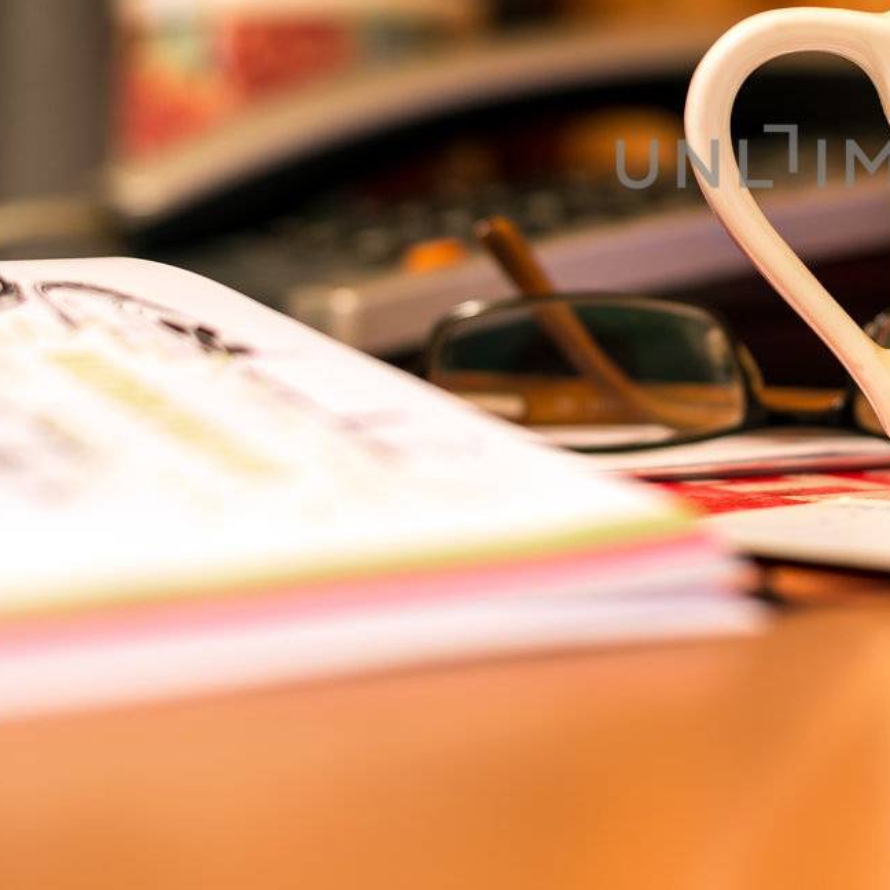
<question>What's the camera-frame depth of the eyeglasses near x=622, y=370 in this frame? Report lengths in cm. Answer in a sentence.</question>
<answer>The eyeglasses near x=622, y=370 sits 58.7 centimeters from the camera.</answer>
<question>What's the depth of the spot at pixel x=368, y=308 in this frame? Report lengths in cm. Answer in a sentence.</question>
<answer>The spot at pixel x=368, y=308 sits 63.6 centimeters from the camera.</answer>
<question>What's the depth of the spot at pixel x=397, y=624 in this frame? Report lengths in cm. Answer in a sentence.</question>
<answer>The spot at pixel x=397, y=624 sits 42.2 centimeters from the camera.</answer>
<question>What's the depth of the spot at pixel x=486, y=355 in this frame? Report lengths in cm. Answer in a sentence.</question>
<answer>The spot at pixel x=486, y=355 sits 58.4 centimeters from the camera.</answer>
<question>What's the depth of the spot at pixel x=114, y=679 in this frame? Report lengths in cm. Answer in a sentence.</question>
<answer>The spot at pixel x=114, y=679 sits 40.7 centimeters from the camera.</answer>
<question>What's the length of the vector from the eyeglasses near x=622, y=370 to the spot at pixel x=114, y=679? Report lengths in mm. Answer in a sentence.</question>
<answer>The actual distance between the eyeglasses near x=622, y=370 and the spot at pixel x=114, y=679 is close to 188 millimeters.</answer>
